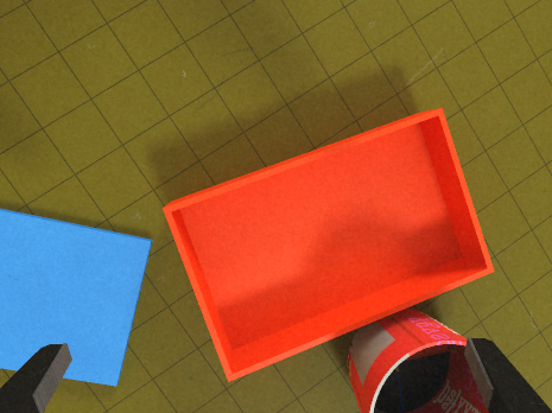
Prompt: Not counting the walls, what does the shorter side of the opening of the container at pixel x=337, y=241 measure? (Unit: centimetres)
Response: Approximately 6.4 cm

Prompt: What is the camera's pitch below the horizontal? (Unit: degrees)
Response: Approximately 81 degrees

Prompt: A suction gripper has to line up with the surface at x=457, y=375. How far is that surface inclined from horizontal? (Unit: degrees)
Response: Approximately 85 degrees

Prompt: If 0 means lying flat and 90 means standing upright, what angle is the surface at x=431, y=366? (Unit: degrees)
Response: Approximately 0 degrees

